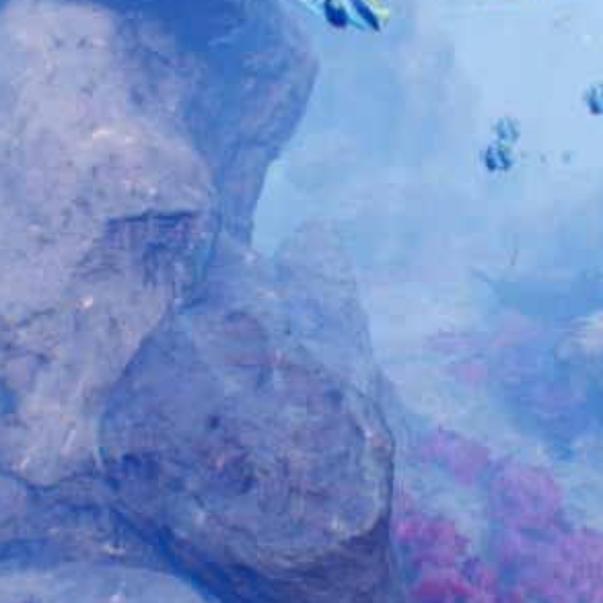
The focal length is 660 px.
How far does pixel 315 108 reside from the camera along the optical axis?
88.8 feet

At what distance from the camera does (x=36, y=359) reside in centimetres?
938

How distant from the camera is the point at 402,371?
1749cm

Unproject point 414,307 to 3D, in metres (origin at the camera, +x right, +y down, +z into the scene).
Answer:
(3.94, 0.11, 22.26)

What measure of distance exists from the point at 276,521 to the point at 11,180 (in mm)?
6045

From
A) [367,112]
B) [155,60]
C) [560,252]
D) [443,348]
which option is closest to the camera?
[155,60]

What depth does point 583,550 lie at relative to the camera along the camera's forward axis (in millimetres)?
10406

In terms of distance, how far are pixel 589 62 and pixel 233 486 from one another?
60.5 m

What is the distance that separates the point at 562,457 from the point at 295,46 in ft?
35.3

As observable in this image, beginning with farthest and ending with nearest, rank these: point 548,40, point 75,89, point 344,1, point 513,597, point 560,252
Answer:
point 548,40
point 560,252
point 75,89
point 513,597
point 344,1

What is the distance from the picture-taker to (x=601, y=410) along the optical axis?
14944 millimetres

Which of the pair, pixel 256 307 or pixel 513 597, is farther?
pixel 256 307

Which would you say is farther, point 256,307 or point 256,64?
point 256,64

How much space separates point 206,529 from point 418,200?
20.5 metres

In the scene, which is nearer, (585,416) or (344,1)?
(344,1)

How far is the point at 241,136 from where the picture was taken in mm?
13743

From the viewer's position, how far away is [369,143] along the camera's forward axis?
92.5ft

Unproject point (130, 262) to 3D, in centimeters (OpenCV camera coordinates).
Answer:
(-236, -63, 978)

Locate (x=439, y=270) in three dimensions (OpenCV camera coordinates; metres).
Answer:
(5.34, -1.27, 24.65)

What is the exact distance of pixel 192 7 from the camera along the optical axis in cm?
1073

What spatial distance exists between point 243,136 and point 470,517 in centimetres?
857

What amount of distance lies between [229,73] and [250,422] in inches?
297

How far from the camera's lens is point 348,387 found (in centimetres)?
843
